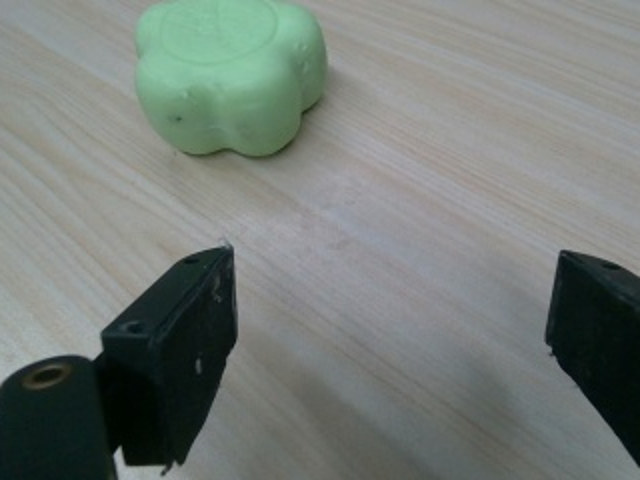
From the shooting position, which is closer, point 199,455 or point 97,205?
point 199,455

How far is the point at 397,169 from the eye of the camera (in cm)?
15.3

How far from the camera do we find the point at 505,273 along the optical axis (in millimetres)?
131

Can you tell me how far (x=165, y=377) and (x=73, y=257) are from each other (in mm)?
100

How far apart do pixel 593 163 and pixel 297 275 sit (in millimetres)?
113

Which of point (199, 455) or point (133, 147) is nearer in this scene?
point (199, 455)

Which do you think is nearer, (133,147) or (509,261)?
(509,261)

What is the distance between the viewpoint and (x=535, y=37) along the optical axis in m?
0.184

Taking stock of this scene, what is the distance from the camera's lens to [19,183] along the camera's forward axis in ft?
0.532

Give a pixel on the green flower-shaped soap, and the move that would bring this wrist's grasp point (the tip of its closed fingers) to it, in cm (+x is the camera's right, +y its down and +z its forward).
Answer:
(229, 71), offset (-4.3, -5.7, 2.0)

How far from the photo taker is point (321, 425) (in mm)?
115

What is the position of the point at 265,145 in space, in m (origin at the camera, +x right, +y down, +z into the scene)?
(-0.018, -0.032, 0.149)

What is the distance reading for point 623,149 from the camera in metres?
0.151

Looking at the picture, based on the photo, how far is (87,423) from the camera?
5.4 cm

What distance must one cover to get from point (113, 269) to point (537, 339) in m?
0.131

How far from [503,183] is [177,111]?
110 millimetres

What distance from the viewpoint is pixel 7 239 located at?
15.1 cm

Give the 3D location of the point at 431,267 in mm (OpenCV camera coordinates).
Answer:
(35, 8, 134)
